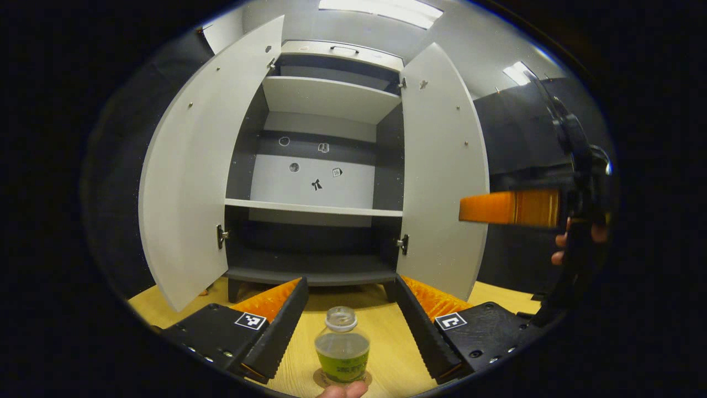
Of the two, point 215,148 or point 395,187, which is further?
point 395,187

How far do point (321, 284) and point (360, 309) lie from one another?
0.604 ft

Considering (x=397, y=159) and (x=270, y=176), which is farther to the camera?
(x=270, y=176)

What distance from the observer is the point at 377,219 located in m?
0.647

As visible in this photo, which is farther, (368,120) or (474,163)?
(368,120)

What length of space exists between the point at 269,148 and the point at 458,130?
2.093ft

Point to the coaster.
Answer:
(367, 378)

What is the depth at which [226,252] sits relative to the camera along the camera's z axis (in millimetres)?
338

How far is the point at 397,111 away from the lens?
0.548m

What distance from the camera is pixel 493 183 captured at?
33.40 inches

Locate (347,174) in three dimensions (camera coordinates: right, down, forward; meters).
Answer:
(-0.023, -0.125, 0.711)

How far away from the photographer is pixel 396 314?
0.408 metres

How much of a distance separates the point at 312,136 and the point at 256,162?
25.6cm

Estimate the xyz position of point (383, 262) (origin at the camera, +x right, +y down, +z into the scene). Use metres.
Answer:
(0.102, 0.233, 0.556)

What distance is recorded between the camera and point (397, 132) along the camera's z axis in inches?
21.24

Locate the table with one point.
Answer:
[387,354]

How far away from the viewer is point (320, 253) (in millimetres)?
616

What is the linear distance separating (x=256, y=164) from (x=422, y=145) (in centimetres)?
58.8

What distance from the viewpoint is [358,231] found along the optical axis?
70.9 cm

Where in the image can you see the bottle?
[342, 348]
